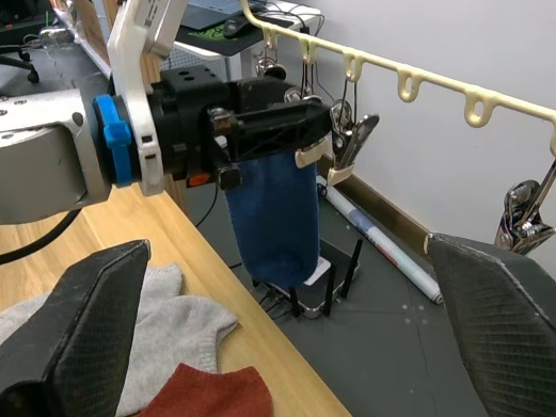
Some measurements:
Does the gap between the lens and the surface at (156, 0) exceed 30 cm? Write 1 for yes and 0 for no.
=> 0
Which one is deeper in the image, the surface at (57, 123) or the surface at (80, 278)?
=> The surface at (57, 123)
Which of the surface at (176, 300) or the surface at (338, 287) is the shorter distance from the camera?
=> The surface at (176, 300)
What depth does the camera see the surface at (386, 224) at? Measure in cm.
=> 127.0 cm
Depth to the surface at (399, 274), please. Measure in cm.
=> 114.1 cm
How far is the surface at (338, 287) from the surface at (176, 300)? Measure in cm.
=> 75.3 cm
